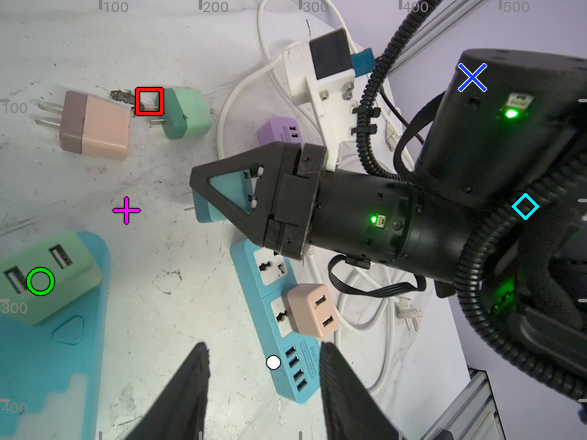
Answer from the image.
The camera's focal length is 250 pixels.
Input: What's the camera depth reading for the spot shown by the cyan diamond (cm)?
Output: 11.9 cm.
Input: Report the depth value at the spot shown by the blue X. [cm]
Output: 11.2 cm.
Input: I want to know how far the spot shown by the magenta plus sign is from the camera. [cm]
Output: 20.7 cm.
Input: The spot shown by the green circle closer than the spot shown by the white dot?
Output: Yes.
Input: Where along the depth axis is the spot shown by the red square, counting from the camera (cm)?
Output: 24.3 cm.
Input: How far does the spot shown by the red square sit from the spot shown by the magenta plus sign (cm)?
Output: 11.4 cm.
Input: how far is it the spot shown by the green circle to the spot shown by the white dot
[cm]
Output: 20.6 cm.
